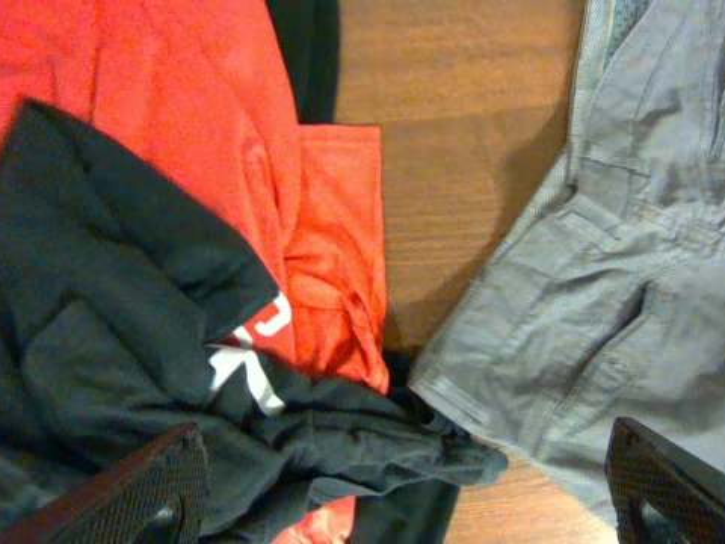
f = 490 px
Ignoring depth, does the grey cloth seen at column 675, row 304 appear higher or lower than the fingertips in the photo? higher
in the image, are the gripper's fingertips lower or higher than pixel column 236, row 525 higher
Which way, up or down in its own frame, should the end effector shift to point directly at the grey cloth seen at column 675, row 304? down
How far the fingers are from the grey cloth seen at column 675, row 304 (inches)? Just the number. 12.9
